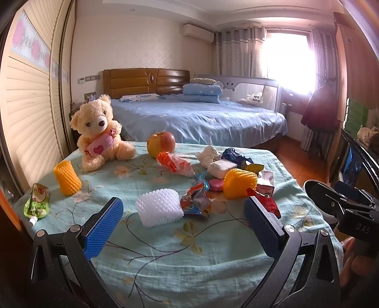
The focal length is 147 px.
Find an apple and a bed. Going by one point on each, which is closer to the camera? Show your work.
Apple: pixel (161, 143), depth ≈ 44.1 cm
Bed: pixel (201, 118), depth ≈ 77.0 cm
Depths: 44.1 < 77.0
Answer: apple
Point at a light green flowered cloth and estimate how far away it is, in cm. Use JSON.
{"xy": [166, 256], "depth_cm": 18.9}
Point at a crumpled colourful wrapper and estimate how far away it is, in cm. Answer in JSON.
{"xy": [197, 200], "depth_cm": 27.9}
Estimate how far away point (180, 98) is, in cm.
221.1
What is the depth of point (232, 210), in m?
0.28
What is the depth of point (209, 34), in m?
2.54
